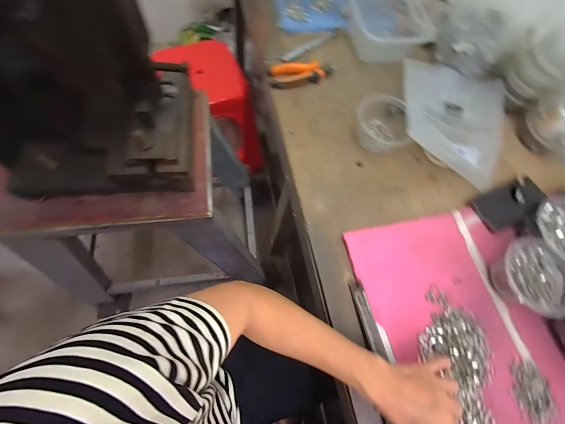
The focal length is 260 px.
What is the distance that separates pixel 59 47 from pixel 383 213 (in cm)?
48.8

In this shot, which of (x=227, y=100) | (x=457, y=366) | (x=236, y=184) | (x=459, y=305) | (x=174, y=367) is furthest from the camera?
(x=236, y=184)

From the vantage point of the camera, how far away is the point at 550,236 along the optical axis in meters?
0.434

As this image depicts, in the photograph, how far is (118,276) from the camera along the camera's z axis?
3.351ft

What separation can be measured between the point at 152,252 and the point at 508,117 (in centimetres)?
120.5

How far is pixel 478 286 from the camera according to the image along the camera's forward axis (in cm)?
43.8

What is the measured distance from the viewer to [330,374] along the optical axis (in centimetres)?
33.4

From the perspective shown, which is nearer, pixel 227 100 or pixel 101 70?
pixel 101 70

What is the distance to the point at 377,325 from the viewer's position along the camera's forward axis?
0.398 m

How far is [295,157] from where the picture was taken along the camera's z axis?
50.2 cm

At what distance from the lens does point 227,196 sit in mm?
1195

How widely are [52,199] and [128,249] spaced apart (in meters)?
0.651

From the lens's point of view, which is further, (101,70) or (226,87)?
(226,87)

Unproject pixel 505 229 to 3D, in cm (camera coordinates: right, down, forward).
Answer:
(41.3, 3.3, 48.1)

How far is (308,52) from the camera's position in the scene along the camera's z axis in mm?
593

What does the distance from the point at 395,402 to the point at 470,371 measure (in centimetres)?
15.1

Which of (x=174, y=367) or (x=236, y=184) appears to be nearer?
(x=174, y=367)

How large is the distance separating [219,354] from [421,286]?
345 millimetres

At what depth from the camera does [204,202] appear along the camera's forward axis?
49.2 cm

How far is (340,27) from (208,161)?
470mm

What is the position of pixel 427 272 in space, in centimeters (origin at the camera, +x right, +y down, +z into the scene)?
(24.7, 10.3, 44.2)

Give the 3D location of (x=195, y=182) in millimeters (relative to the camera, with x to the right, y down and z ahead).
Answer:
(-167, -58, 499)

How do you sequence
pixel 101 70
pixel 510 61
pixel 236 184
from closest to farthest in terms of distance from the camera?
pixel 101 70
pixel 510 61
pixel 236 184
